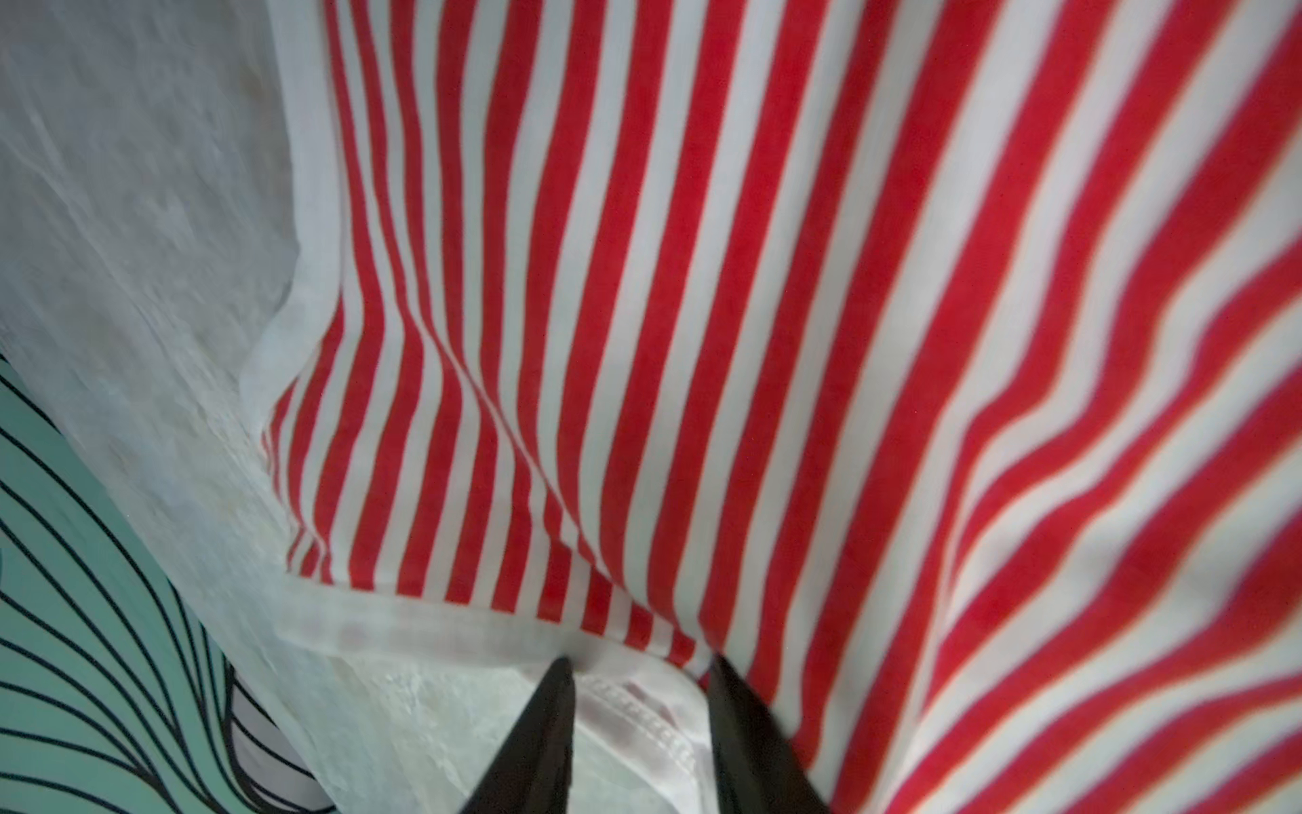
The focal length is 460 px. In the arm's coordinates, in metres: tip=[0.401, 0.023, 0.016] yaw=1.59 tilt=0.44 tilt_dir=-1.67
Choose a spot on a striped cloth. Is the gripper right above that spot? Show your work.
Striped cloth: pixel (802, 363)
Going straight down, the gripper lands at: (639, 681)
Gap right in the picture ≈ 0.023 m
Gap up in the picture ≈ 0.065 m
Picture right, in the arm's axes = (cos(yaw), sin(yaw)) = (cos(1.59), sin(1.59)) = (-0.019, 1.000)
Picture up, in the arm's axes = (-sin(yaw), cos(yaw)) = (-1.000, -0.019)
Move = gap right × picture right + gap up × picture up = 0.023 × (-0.019, 1.000) + 0.065 × (-1.000, -0.019) = (-0.065, 0.022) m
New position = tip + move = (0.401, 0.023) + (-0.065, 0.022) = (0.336, 0.045) m
Length of the move = √((-0.065)² + 0.022²) = 0.069 m
Lined up (within 0.02 m)? 0.069 ≥ 0.02, so no
